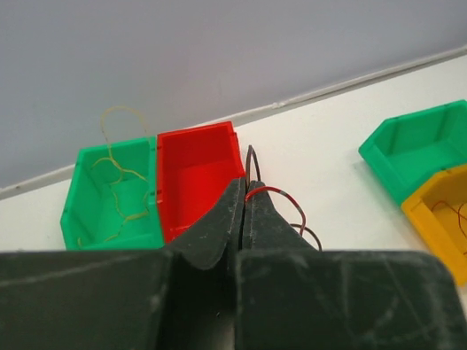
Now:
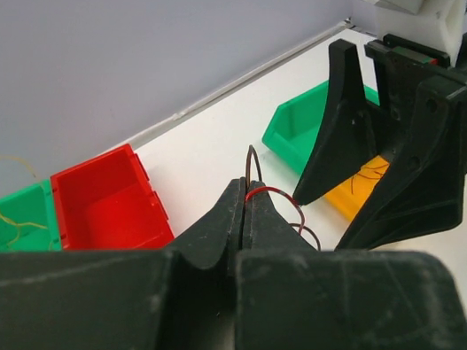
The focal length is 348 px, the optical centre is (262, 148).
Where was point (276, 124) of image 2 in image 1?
[378, 137]
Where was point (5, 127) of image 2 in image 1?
[131, 81]
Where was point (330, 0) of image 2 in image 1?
[463, 19]
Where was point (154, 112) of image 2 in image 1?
[257, 97]
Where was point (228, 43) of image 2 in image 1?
[344, 45]
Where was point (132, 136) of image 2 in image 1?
[232, 114]
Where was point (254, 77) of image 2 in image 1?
[361, 84]
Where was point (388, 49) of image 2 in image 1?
moved
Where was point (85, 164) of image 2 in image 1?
[189, 131]
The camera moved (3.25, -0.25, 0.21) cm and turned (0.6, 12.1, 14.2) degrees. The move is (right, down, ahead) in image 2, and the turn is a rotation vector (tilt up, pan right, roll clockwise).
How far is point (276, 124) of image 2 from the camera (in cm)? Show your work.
Same point in image 1: (378, 137)
Lens distortion: small
With the camera's turn undone = (378, 137) rotated by (-0.6, -12.1, -14.2) degrees = (296, 123)
Parallax in x = 296 - 276 = 20 px
Pixels from centre = 296 - 262 = 34 px
Depth = (focal length · move right - pixels from centre · move ahead) / parallax = (348 · 3.25 - 34 · 0.21) / 20 = (1131 - 7.14) / 20 = 1123.86 / 20 = 56.2 cm
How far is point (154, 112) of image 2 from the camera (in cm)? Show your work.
Same point in image 1: (257, 97)
Lens distortion: small
With the camera's turn undone = (257, 97) rotated by (-0.6, -12.1, -14.2) degrees = (171, 111)
Parallax in x = 171 - 154 = 17 px
Pixels from centre = 171 - 262 = -91 px
Depth = (focal length · move right - pixels from centre · move ahead) / parallax = (348 · 3.25 - (-91) · 0.21) / 17 = (1131 - (-19.11)) / 17 = 1150.11 / 17 = 67.7 cm
